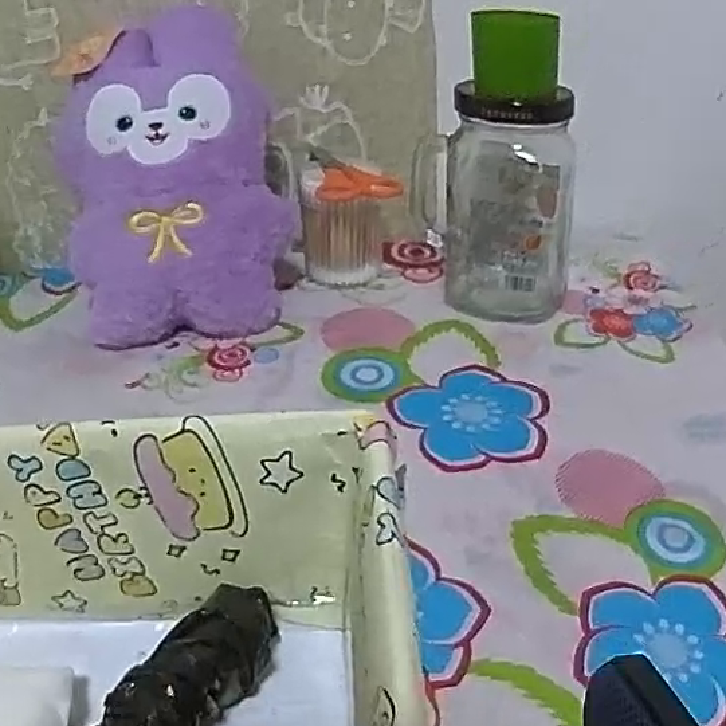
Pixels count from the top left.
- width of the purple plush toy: 12.3 cm
